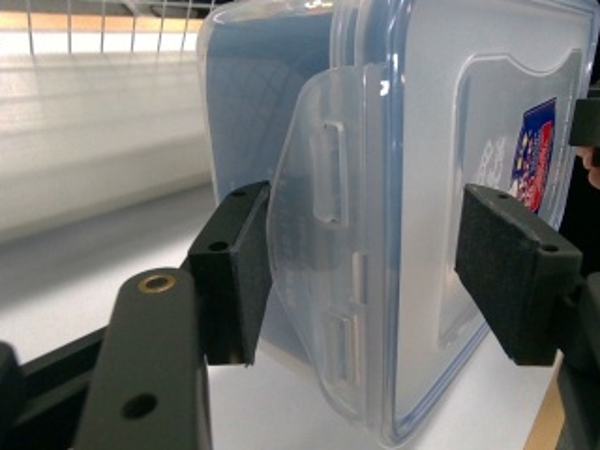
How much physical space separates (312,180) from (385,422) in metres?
0.09

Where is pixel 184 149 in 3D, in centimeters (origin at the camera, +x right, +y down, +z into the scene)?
(-8.7, -5.8, 32.2)

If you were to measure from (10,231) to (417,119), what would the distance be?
0.23 metres

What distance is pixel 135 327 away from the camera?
6.7cm

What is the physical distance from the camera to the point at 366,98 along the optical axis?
9.0 centimetres

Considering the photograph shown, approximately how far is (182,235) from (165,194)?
3.4cm

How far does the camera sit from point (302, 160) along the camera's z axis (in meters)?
0.10

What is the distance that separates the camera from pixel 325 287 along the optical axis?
11.8 cm

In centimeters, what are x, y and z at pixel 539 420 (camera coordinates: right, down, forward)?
(18.1, 14.9, 29.0)

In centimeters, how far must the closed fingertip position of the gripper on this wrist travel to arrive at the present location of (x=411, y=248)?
1.8

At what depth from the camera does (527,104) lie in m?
0.17

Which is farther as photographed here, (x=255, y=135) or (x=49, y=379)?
(x=255, y=135)

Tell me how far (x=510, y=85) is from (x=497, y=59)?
0.03 m

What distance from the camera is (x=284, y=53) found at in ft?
0.34

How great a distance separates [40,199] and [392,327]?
229 millimetres

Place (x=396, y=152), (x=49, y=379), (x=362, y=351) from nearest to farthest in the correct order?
(x=49, y=379) → (x=396, y=152) → (x=362, y=351)

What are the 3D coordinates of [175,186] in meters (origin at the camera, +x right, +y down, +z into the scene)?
(-0.088, -0.027, 0.300)

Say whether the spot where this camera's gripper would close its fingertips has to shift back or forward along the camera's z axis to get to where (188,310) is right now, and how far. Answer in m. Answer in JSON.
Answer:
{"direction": "back", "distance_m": 0.037}

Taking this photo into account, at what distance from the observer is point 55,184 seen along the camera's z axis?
26.0cm

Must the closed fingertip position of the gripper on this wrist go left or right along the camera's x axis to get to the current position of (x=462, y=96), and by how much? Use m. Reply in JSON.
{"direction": "right", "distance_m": 0.032}

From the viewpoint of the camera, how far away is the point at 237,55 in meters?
0.12

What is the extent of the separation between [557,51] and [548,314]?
163 mm

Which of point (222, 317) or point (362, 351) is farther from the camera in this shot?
point (362, 351)

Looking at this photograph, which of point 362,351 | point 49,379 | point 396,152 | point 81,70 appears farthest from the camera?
point 81,70

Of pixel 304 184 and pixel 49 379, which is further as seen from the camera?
pixel 304 184

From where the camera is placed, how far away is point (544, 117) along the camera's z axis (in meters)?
0.19

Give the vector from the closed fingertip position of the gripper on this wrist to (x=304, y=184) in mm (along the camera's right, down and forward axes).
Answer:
(-14, -6, 2)
